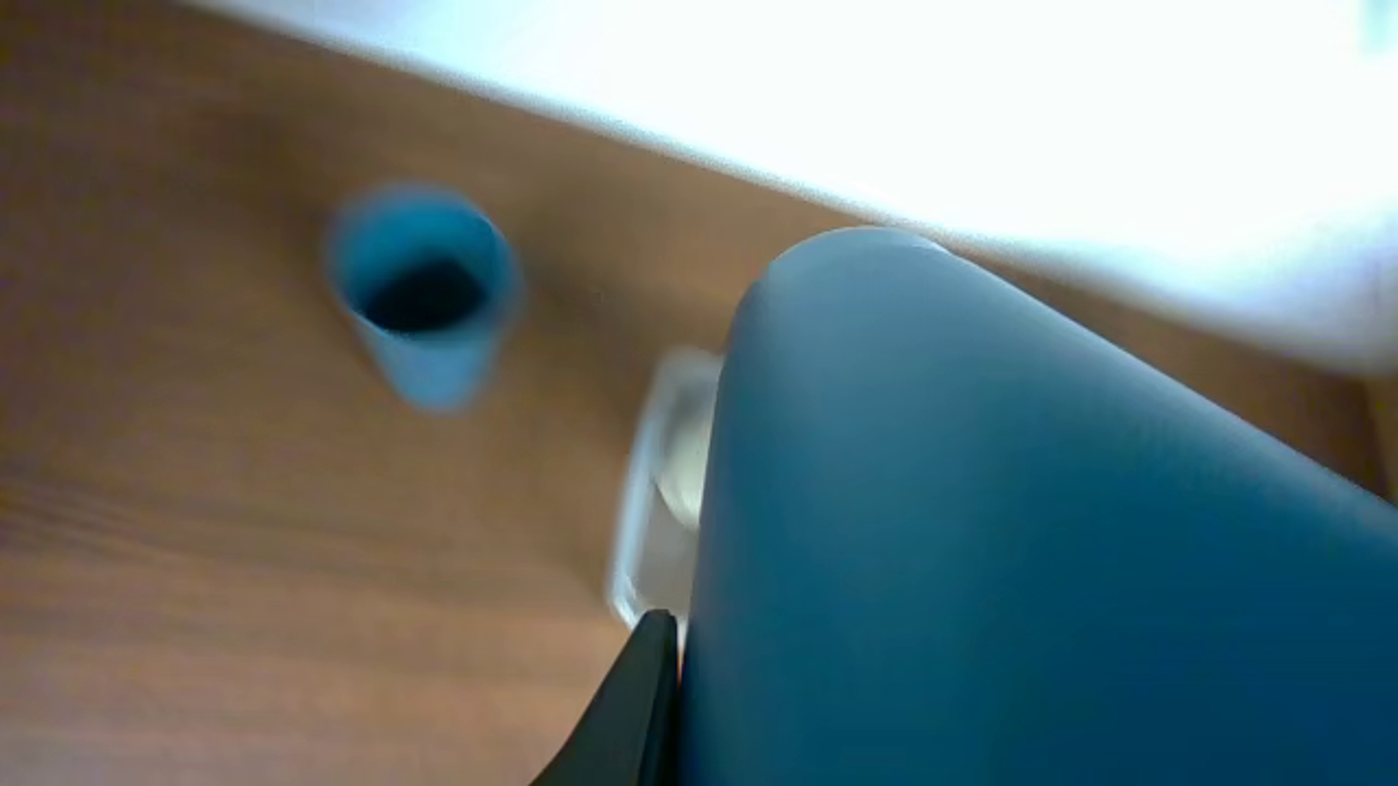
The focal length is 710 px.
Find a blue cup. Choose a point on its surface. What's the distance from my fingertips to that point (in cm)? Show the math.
Where the fingertips would meet: at (693, 645), depth ≈ 9.5 cm
Blue cup: at (424, 271), depth ≈ 46.5 cm
Ahead = object depth − fingertip depth = 46.5 − 9.5 = 37.0 cm
Right of the fingertips ≈ -18.0 cm
Down from the fingertips ≈ -11.4 cm
Distance = √(ahead² + right² + down²) = √(37.0² + (-18.0)² + (-11.4)²) = 42.7 cm
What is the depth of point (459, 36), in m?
0.574
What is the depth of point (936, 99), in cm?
58.8
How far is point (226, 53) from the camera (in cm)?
54.8
